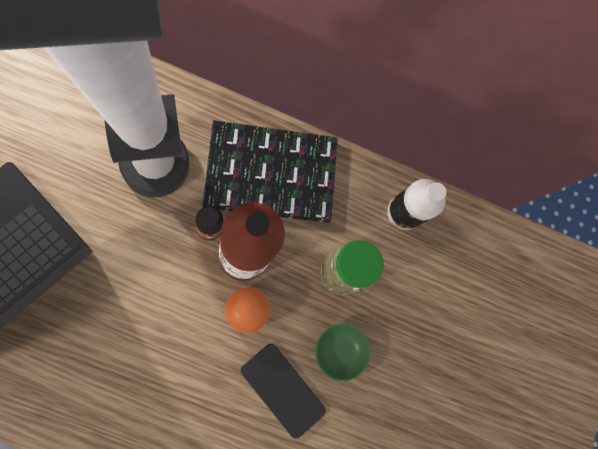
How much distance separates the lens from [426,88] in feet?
4.550

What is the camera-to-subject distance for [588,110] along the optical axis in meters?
1.231

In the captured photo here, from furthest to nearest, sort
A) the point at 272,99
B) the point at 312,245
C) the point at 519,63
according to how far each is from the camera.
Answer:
the point at 272,99 > the point at 519,63 > the point at 312,245

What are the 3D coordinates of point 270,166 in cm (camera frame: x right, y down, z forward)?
(-5.1, -10.5, 105.4)

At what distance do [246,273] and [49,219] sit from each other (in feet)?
1.169

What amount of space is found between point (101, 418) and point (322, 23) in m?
0.911

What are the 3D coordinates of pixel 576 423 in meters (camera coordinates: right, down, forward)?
(0.507, 0.364, 1.074)

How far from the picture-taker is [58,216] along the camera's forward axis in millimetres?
992

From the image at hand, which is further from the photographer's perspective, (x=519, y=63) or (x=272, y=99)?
(x=272, y=99)

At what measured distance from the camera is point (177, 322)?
1001 millimetres

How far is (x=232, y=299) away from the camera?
966 millimetres

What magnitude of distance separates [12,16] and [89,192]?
77.7cm

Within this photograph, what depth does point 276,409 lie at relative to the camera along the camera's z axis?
99.1 centimetres

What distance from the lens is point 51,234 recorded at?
984mm

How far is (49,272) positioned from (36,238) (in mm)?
211

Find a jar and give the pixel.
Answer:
[351,267]

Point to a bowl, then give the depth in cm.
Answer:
[343,352], 103.0 cm

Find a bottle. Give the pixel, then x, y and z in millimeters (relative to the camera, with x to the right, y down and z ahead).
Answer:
(249,240), at (-64, 21, 764)

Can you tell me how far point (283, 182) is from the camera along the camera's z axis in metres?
1.052

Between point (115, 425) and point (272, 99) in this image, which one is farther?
point (272, 99)
